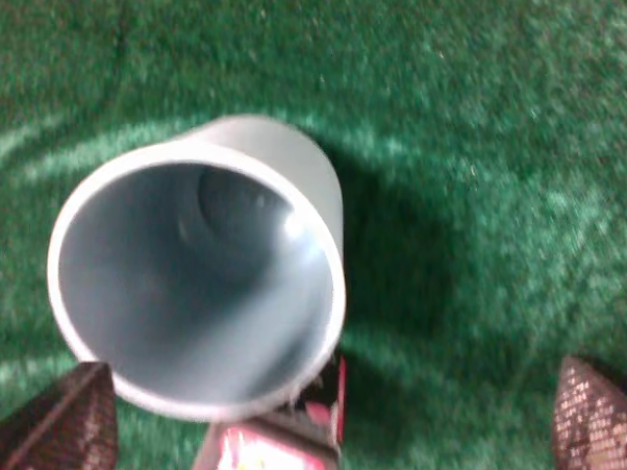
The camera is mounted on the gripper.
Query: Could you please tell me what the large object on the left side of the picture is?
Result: It is a pale, empty cup.
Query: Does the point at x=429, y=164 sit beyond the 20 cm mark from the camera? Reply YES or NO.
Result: YES
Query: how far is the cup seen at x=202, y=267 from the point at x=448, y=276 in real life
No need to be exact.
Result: about 10 cm
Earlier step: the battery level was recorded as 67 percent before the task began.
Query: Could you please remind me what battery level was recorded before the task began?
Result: The recorded battery level was 67 percent.
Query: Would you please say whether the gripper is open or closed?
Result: It is open.
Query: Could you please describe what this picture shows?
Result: A pale cup lies on its side on a green, textured surface, with a shiny red and pink object partly hidden beneath it and textured gripper fingers at the lower corners.
